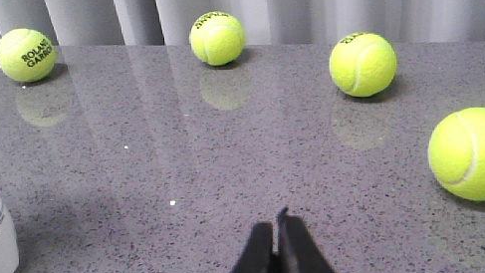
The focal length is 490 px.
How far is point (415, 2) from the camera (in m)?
0.622
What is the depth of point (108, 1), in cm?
71.7
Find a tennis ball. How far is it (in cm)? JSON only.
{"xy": [479, 153], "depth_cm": 31.9}
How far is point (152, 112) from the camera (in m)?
0.526
